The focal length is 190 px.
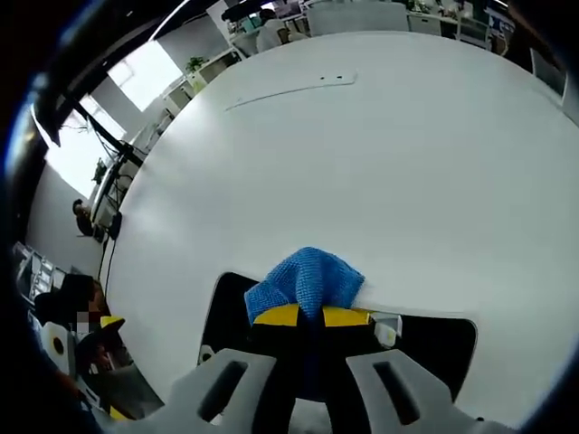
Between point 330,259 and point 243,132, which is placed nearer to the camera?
point 330,259

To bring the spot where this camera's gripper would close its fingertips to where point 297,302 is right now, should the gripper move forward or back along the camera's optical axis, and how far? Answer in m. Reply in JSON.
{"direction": "back", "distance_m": 0.023}

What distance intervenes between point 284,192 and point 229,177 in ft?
0.312

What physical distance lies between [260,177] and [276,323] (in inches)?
6.71

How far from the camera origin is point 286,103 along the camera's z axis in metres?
0.282

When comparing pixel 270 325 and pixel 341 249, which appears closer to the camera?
pixel 270 325

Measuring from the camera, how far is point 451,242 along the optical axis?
11.6cm

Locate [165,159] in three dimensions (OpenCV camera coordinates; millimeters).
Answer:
(-360, -159, 393)

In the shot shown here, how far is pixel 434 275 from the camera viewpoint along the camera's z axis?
4.43 inches

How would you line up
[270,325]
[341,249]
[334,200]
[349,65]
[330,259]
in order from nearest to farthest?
[270,325] < [330,259] < [341,249] < [334,200] < [349,65]

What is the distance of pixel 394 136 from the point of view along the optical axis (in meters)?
0.179

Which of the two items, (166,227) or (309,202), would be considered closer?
(309,202)

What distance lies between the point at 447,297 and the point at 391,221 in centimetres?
7.9

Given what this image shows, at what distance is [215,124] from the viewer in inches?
13.73

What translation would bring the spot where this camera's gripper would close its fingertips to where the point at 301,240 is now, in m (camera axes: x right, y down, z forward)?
(-0.010, -0.038, 0.036)

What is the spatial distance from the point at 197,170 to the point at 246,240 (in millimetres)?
188

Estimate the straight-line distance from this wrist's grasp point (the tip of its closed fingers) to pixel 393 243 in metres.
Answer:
0.071

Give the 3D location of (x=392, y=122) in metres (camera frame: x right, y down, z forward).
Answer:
(0.110, -0.117, 0.189)

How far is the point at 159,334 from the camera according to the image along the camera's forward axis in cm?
17.1

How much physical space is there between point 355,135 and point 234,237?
17.6 centimetres

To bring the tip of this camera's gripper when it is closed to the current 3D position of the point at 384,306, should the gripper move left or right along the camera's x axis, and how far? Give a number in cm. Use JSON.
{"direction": "right", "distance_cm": 4.9}

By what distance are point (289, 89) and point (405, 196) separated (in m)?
0.304

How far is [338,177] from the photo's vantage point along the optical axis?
0.179 meters

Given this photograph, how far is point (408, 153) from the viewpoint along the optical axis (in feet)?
0.538

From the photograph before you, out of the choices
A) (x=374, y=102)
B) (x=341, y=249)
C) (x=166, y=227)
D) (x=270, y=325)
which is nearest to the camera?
(x=270, y=325)

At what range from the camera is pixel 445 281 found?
10.7 centimetres

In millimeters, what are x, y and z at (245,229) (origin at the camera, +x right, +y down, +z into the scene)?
(-56, 10, 190)
